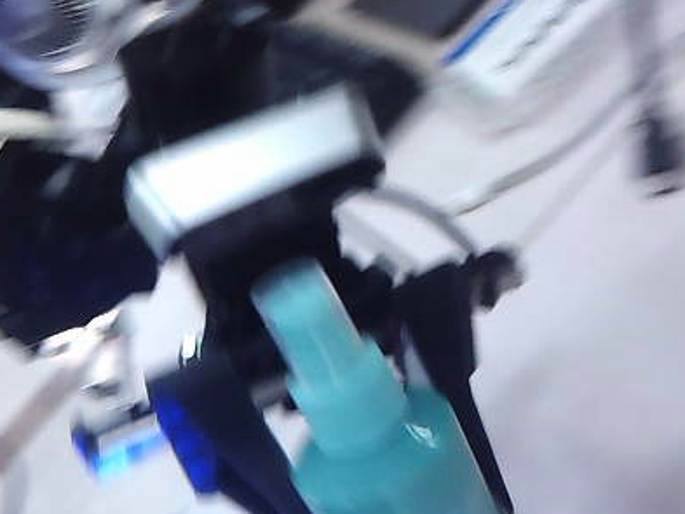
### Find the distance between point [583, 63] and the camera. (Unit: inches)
19

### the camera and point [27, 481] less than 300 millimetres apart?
No.

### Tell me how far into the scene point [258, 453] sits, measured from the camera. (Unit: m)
0.23

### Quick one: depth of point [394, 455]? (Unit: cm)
19

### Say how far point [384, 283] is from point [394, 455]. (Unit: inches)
3

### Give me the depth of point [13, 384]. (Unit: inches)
33

